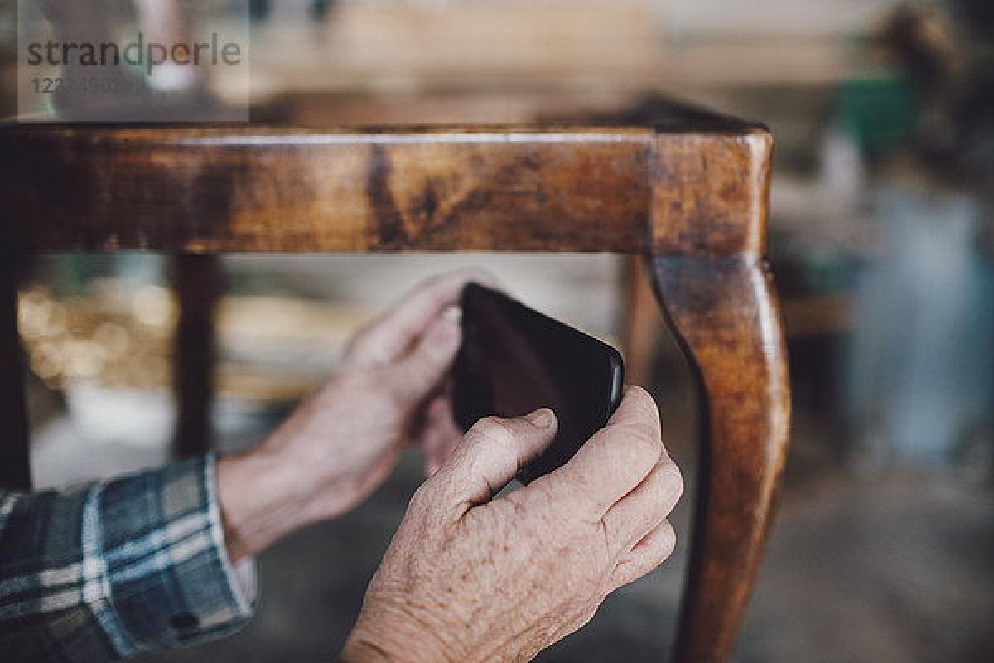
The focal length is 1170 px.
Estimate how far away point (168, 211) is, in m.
0.717
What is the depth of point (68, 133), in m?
0.708
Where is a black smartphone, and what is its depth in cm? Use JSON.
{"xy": [532, 373], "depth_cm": 70.8}
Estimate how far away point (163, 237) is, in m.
0.720
